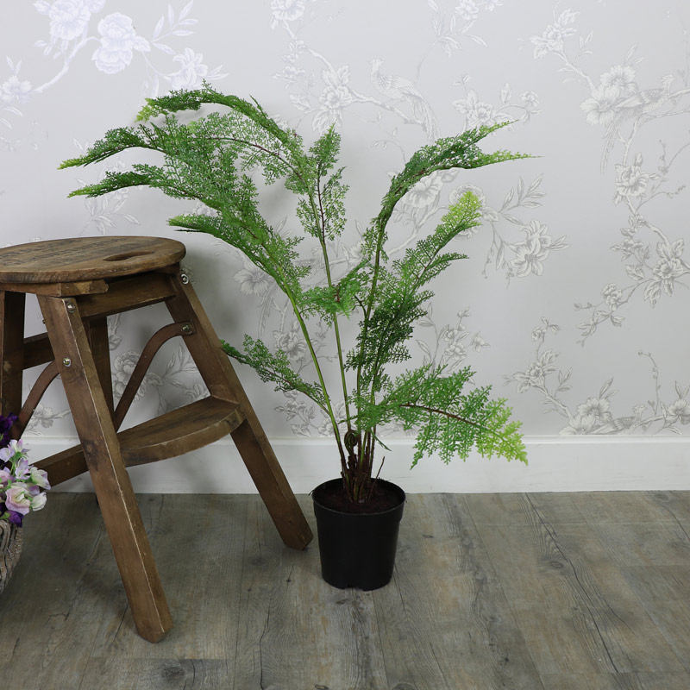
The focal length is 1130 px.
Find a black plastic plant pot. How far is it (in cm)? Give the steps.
Location: (357, 541)
Endpoints: (341, 479), (359, 588)
Size in pixels = √((359 − 341)² + (588 − 479)²) = 110 px
True size ≈ 17.0 cm
Distance = focal length × true size ÷ size in pixels = 1130 × 17.0 ÷ 110 = 174.6 cm
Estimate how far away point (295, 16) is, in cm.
184.7
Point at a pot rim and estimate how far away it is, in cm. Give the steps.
Location: (360, 514)
Endpoints: (311, 499), (406, 500)
Size in pixels = √((406 − 311)² + (500 − 499)²) = 95 px
True size ≈ 14.9 cm
Distance = focal length × true size ÷ size in pixels = 1130 × 14.9 ÷ 95 = 177.2 cm
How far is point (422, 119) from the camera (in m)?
1.889
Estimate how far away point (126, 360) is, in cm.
201.5
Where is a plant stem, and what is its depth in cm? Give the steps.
Location: (330, 284)
Endpoints: (320, 167), (348, 429)
Size in pixels = √((348 − 320)² + (429 − 167)²) = 263 px
True size ≈ 42.1 cm
Distance = focal length × true size ÷ size in pixels = 1130 × 42.1 ÷ 263 = 180.9 cm
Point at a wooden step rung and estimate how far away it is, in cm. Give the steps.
Location: (157, 437)
Endpoints: (40, 468), (243, 411)
Size in pixels = √((243 − 40)² + (468 − 411)²) = 211 px
True size ≈ 32.3 cm
Distance = focal length × true size ÷ size in pixels = 1130 × 32.3 ÷ 211 = 173.0 cm
